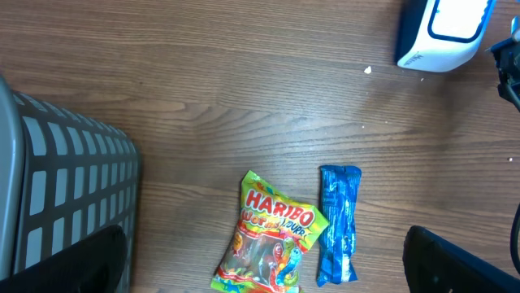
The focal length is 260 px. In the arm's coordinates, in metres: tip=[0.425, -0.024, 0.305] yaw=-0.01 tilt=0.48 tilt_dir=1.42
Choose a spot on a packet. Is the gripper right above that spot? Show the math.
Packet: at (282, 224)
Spot straight below the gripper: (247, 173)
Gap right in the picture ≈ 0.050 m
Gap up in the picture ≈ -0.070 m
Picture right, in the arm's axes = (cos(yaw), sin(yaw)) = (cos(-0.01), sin(-0.01)) = (1.000, -0.010)
Picture up, in the arm's axes = (-sin(yaw), cos(yaw)) = (0.010, 1.000)
Move = gap right × picture right + gap up × picture up = 0.050 × (1.000, -0.010) + (-0.070) × (0.010, 1.000) = (0.049, -0.071) m
Target = tip + move = (0.425, -0.024) + (0.049, -0.071) = (0.474, -0.095) m
Distance to move = √(0.049² + (-0.071)²) = 0.086 m
Lined up (within 0.02 m)? 0.086 ≥ 0.02, so no
